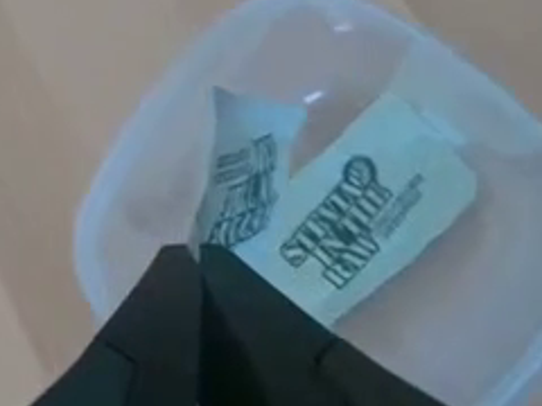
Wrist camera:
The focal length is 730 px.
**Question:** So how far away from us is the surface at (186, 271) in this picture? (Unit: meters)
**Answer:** 0.092 m

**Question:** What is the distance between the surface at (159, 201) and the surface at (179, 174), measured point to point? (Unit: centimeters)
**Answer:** 1.0 cm

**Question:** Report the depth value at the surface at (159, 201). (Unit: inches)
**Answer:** 8.1 in

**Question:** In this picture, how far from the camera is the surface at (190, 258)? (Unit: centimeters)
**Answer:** 9.7 cm

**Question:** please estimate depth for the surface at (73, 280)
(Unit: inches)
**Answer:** 8.3 in

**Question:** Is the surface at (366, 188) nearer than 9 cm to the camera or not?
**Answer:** no

